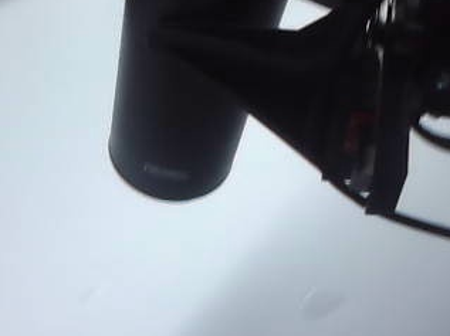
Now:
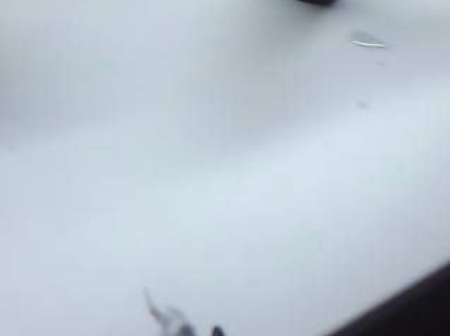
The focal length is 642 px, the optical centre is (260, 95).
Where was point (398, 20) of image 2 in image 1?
[341, 235]
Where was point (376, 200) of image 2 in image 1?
out of view
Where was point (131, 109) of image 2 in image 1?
out of view
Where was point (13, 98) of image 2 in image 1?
out of view
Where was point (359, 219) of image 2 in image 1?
out of view
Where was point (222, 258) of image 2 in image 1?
out of view
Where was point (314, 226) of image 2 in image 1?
out of view
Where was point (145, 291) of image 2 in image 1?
out of view
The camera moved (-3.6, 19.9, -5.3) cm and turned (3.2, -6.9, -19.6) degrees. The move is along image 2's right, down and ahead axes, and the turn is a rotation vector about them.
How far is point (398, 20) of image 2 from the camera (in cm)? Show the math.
Same point in image 1: (341, 235)
Lens distortion: small
Without the rotation = (341, 235) rotated by (-3.2, 6.9, 19.6) degrees = (361, 309)
Disparity in y = 309 - 20 = 289 px
Pixels from centre = 309 - 95 = 214 px
Depth = (focal length * move down - pixels from centre * move ahead) / disparity = (642 * 19.9 - 214 * (-5.3)) / 289 = (12775.8 - (-1134.2)) / 289 = 13910 / 289 = 48.1 cm
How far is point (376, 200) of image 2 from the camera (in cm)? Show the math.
Same point in image 1: out of view, so can't triangulate
Estimated depth: about 32.7 cm
